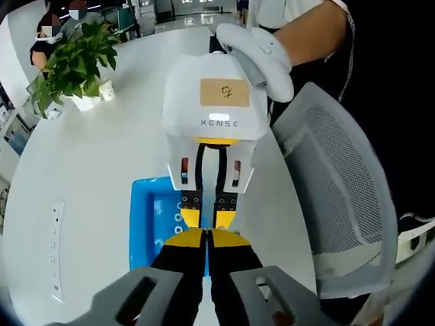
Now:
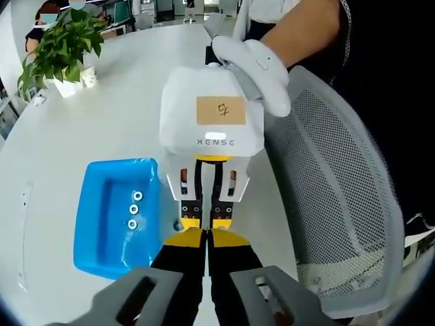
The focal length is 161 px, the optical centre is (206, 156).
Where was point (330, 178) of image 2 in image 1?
[336, 180]
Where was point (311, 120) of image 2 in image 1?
[321, 130]
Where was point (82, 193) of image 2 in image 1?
[131, 208]
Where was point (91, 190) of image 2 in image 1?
[137, 205]
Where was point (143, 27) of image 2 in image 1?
[146, 32]
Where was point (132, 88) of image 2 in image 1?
[154, 102]
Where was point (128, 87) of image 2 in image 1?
[149, 101]
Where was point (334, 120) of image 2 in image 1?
[339, 130]
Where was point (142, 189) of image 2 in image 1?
hidden
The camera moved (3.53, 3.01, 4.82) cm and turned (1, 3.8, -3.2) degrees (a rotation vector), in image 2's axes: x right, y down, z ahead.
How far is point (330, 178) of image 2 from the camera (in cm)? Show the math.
Match in image 1: (336, 180)
Lens distortion: too large to triangulate
Depth by eye ~ 20.0 cm
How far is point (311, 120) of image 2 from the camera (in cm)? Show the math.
Match in image 1: (321, 130)
Lens distortion: too large to triangulate
Depth by eye ~ 24.1 cm
